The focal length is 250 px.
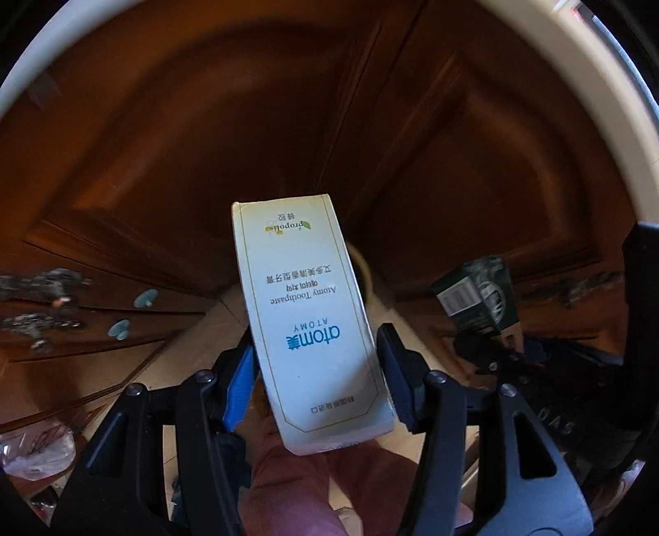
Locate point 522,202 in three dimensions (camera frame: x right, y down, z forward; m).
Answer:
(0.223, -0.067, 0.215)

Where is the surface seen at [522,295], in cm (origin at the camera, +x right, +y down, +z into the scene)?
(27.9, 4.6, 27.6)

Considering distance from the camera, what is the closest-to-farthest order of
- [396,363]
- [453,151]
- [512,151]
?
[396,363] → [512,151] → [453,151]

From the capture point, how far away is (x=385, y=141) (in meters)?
0.343

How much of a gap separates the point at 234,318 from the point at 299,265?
71.6 centimetres

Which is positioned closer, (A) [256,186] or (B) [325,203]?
(B) [325,203]

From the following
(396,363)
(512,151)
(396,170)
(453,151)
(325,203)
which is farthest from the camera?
(396,170)

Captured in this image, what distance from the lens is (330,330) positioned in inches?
4.12

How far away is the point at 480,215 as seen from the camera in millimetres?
291

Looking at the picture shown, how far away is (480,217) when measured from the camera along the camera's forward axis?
0.958ft

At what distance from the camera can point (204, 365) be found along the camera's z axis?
70.5cm

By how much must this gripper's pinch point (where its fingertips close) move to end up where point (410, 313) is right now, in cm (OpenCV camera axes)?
(26.2, 11.8, 59.9)

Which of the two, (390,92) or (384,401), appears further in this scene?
(390,92)

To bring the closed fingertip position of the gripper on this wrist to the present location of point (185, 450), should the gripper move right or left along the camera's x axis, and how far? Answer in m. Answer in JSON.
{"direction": "left", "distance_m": 0.033}

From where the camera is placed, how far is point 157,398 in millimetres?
62

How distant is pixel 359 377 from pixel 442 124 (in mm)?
283

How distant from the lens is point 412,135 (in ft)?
0.972

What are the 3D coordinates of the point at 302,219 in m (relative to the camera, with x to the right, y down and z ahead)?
(-0.010, -0.020, 0.120)

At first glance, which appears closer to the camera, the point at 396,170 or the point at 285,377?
the point at 285,377

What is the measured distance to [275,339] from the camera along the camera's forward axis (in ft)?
0.326

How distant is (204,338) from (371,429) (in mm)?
763

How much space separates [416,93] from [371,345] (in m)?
0.282

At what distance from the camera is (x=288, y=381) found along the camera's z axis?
3.71 inches

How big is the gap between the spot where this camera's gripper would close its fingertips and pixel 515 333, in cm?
15.6

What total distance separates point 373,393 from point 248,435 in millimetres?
716

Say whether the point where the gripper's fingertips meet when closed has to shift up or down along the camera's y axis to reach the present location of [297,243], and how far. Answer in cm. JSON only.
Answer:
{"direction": "up", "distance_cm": 4.4}

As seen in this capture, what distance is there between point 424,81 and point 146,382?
104.1 cm
